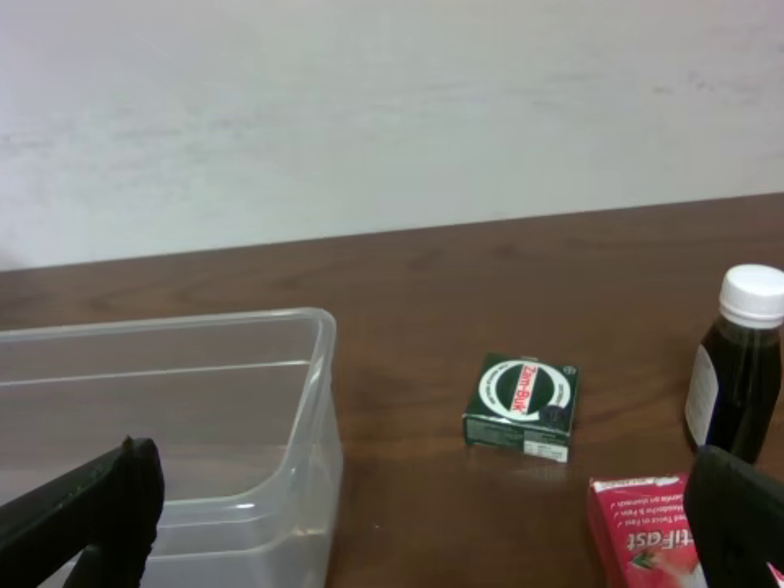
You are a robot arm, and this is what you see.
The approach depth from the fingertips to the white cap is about 6.0 inches.
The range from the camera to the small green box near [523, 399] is 12.6 inches.
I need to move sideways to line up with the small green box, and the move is 2.3 inches right.
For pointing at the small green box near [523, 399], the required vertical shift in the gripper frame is down.
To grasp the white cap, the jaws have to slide right.
